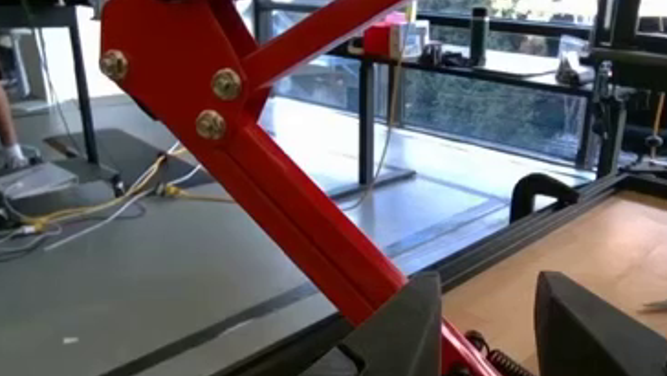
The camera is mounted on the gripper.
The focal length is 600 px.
the spot at pixel <131, 233> depth (from camera) (cm) = 278
farther target (the spot at pixel <253, 252>, the spot at pixel <193, 367>) = spot at pixel <253, 252>
camera-to-spot at pixel <174, 351> distance (cm) = 191
more remote of the spot at pixel <497, 204> and the spot at pixel <167, 320> = spot at pixel <497, 204>
the spot at pixel <424, 110> depth value (cm) = 387
the spot at pixel <193, 367> / the spot at pixel <497, 204> distance (cm) = 184
